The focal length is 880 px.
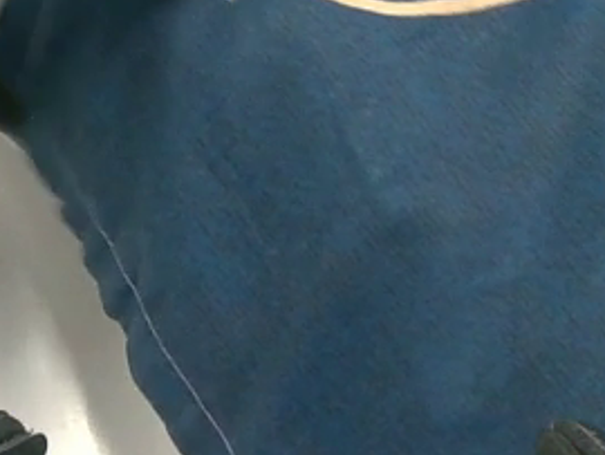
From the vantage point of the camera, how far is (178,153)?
0.268 metres

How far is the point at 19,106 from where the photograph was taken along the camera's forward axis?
0.301m

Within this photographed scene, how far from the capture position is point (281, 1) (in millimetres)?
270

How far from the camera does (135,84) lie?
0.910ft

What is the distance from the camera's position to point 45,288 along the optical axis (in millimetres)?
380

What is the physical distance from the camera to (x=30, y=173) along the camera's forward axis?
40.3 centimetres

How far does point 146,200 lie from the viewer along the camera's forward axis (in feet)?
0.888

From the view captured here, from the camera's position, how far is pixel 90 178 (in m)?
0.284

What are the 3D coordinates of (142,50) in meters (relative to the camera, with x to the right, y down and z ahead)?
(-0.049, -0.053, 0.277)

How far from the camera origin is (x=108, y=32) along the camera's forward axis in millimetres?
283
